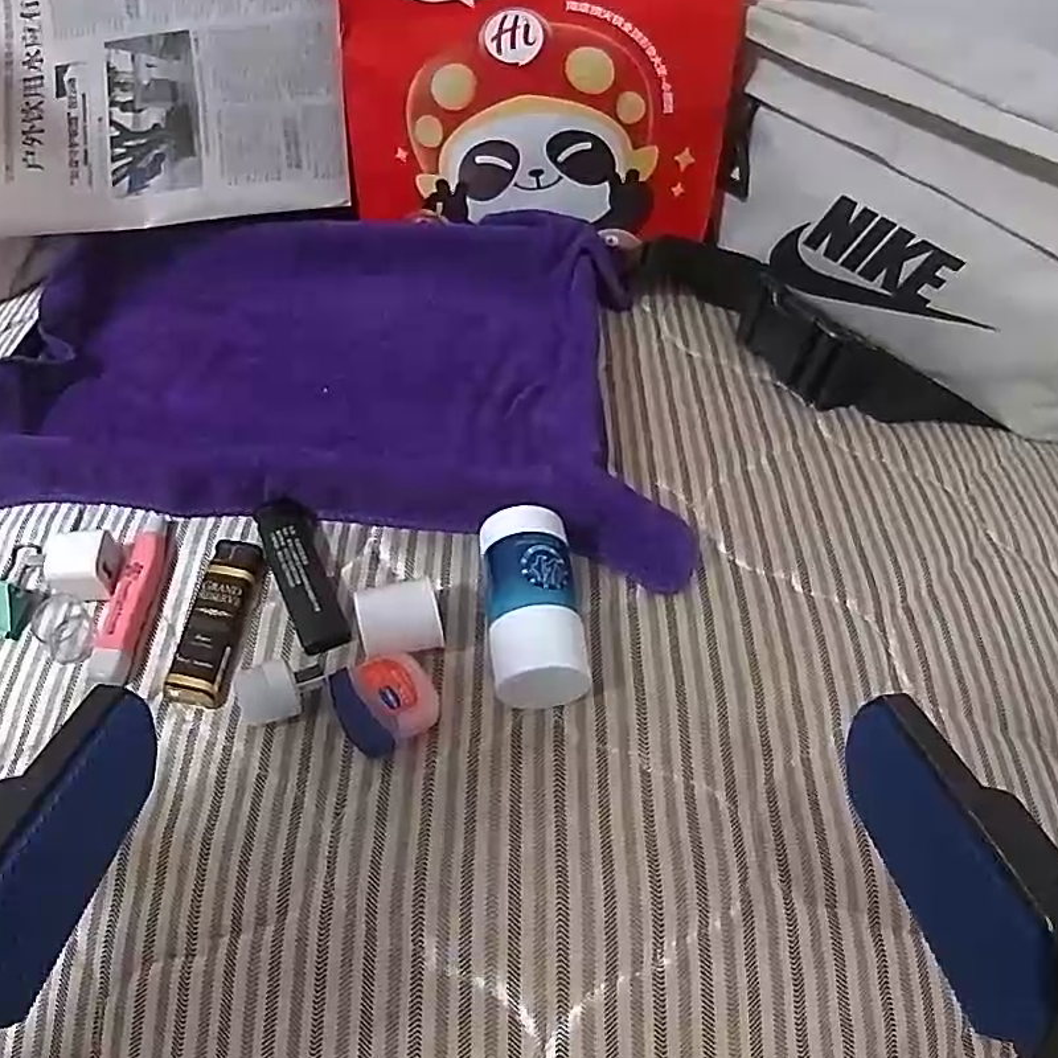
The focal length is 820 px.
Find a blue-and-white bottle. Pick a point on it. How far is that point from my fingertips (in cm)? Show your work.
Where the fingertips would meet: pixel (509, 681), depth ≈ 12.9 cm
Blue-and-white bottle: pixel (532, 602), depth ≈ 29.7 cm
Forward = object depth − fingertip depth = 29.7 − 12.9 = 16.8 cm
Right of the fingertips ≈ 1.0 cm
Down from the fingertips ≈ 1.7 cm
Distance = √(forward² + right² + down²) = √(16.8² + 1.0² + 1.7²) = 16.9 cm
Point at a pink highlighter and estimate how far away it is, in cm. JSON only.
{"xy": [127, 602], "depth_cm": 32.3}
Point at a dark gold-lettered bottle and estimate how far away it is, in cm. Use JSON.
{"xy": [213, 620], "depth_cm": 32.0}
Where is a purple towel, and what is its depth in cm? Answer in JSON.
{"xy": [299, 384], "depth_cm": 43.2}
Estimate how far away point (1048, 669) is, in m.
0.30
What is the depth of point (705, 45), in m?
0.41
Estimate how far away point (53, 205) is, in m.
0.43
